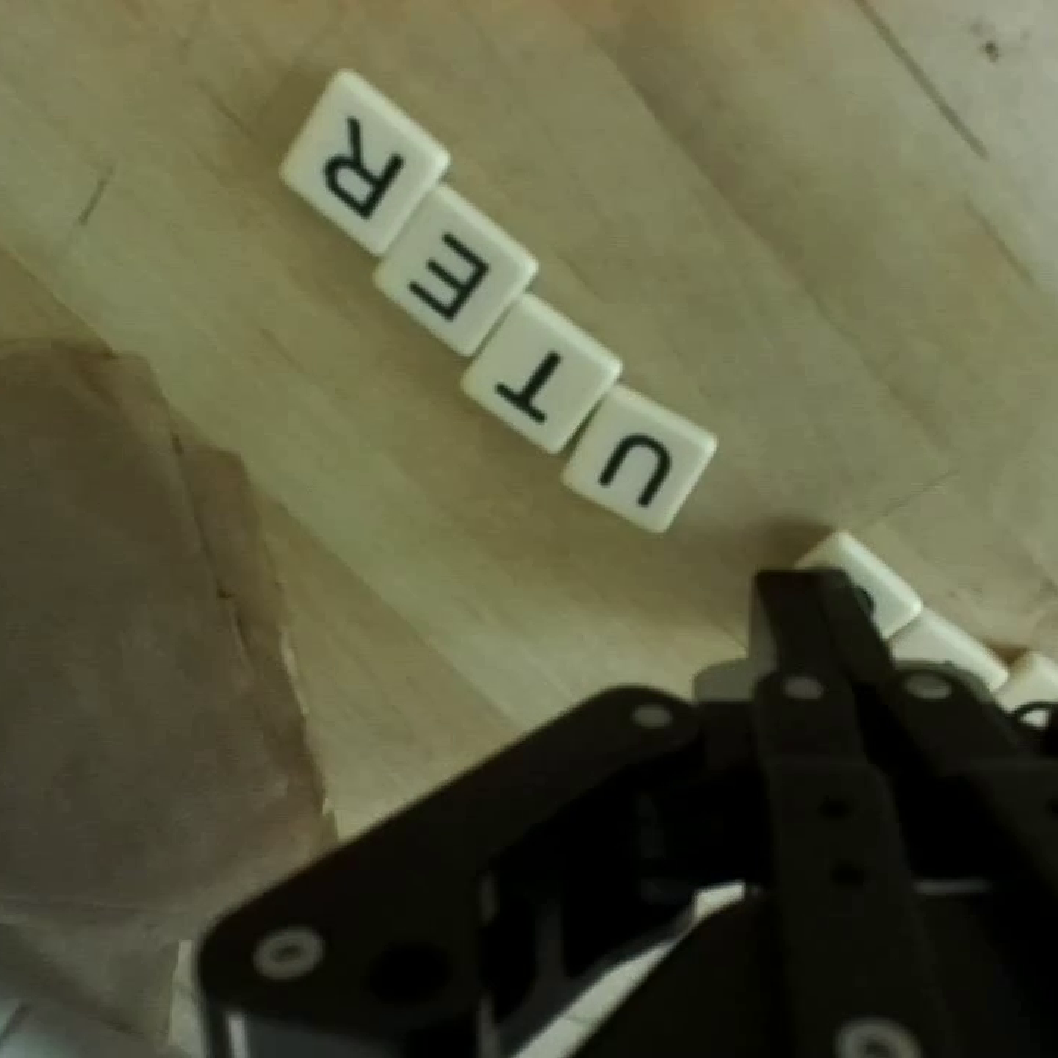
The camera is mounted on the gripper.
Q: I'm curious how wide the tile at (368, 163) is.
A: 1.9cm
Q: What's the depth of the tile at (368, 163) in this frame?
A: 15.2cm
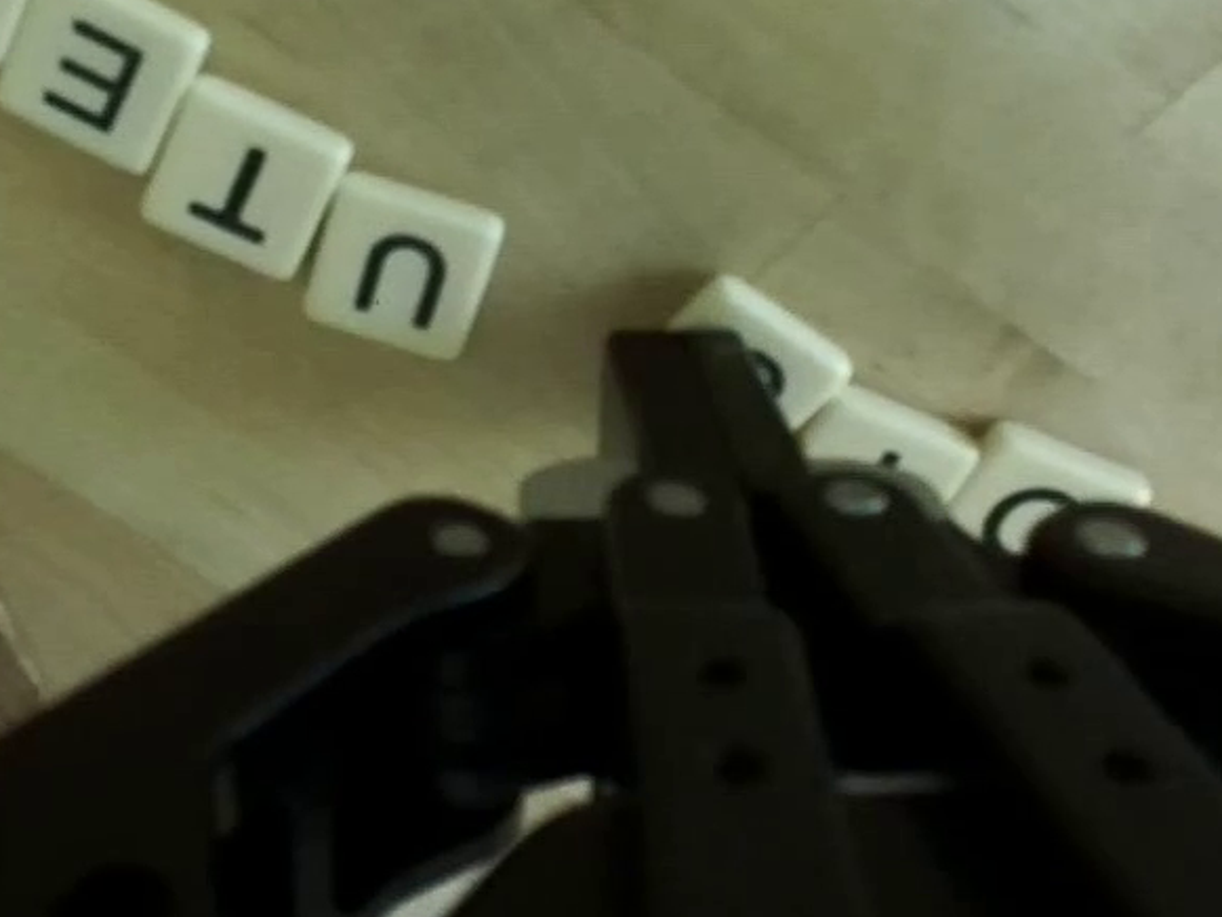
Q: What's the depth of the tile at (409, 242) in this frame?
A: 16.9cm
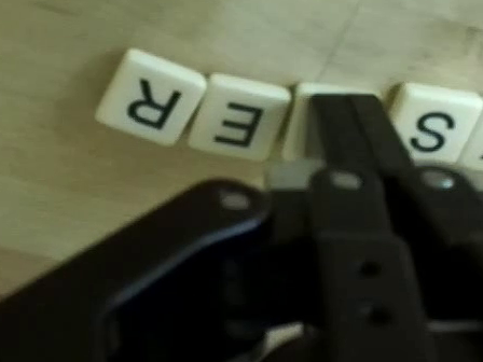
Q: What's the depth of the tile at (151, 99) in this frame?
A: 16.7cm
